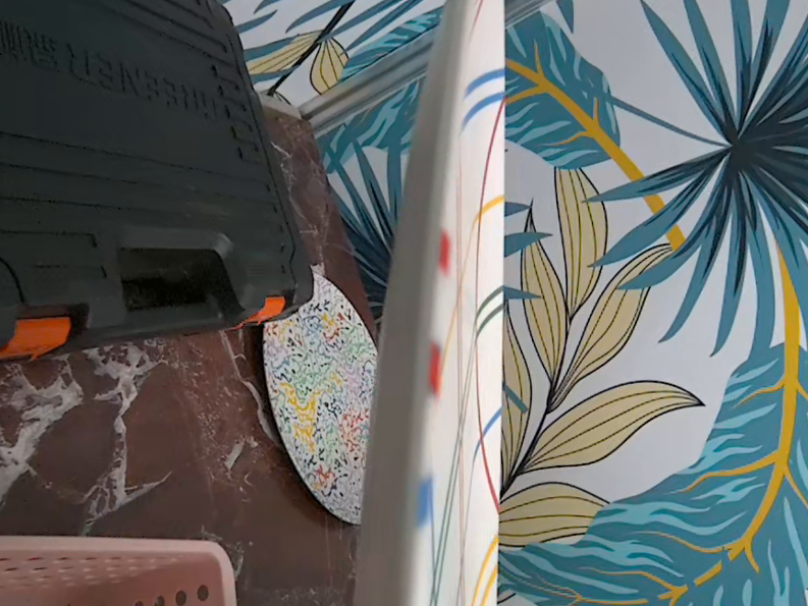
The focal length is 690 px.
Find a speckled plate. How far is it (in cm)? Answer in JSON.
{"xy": [317, 340], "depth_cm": 72.6}
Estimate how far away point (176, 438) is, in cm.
50.7
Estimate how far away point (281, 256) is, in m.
0.57
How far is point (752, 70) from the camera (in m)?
0.74
